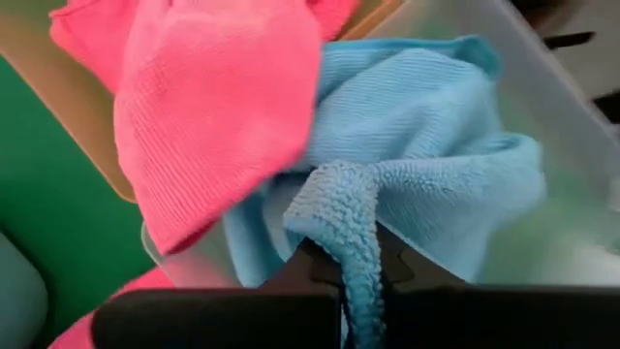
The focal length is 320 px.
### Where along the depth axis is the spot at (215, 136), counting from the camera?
0.136 m

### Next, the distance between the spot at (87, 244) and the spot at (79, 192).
0.043 m

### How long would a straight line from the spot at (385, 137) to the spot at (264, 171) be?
0.058 m

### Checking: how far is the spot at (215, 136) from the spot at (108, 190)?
0.171 m

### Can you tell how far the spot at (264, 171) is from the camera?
0.133 m

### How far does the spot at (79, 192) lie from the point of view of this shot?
0.252 m

